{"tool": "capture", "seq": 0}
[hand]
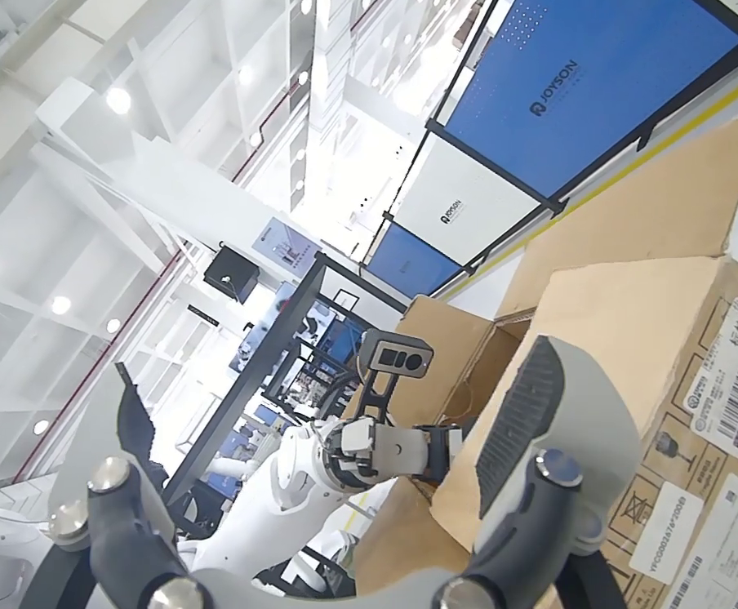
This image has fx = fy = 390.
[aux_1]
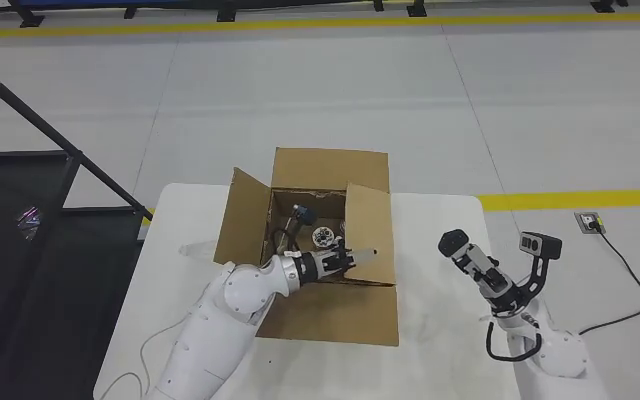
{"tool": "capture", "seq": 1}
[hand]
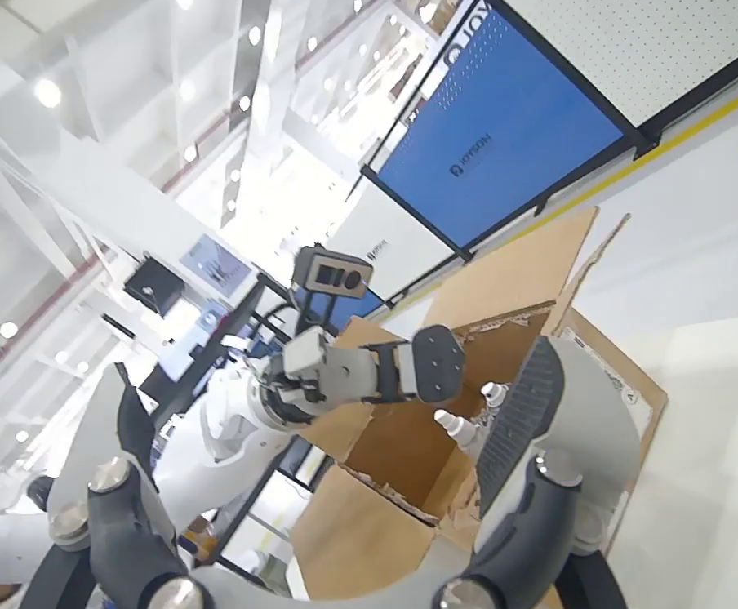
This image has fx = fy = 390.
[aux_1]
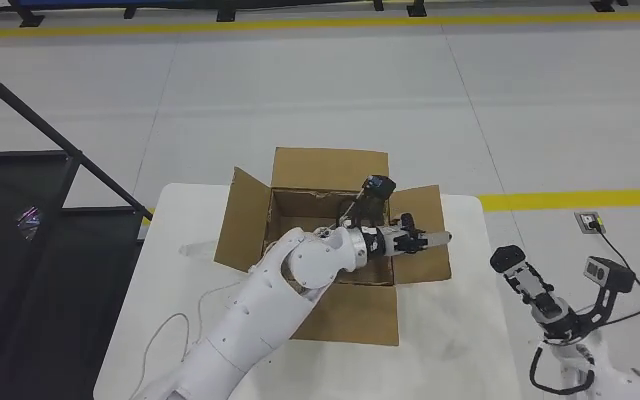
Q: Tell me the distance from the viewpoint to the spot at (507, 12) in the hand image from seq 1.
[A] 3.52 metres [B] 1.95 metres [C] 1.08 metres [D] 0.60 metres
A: B
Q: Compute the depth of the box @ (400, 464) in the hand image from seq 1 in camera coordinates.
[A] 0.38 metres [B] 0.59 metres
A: B
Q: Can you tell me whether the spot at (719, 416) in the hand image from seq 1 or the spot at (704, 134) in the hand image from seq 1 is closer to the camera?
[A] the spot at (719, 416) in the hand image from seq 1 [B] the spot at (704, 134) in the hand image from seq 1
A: A
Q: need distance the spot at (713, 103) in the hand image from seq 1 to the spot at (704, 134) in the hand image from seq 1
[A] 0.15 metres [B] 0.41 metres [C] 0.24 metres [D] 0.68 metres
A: C
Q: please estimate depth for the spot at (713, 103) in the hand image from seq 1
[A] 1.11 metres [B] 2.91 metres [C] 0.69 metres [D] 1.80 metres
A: D
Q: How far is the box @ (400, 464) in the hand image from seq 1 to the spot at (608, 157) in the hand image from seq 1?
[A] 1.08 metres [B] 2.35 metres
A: B
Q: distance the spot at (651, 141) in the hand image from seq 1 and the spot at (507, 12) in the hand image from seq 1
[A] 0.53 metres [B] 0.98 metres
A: B
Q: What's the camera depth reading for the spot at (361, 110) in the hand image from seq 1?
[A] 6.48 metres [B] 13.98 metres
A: A
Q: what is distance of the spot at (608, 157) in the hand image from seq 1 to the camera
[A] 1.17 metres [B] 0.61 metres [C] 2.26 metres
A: C
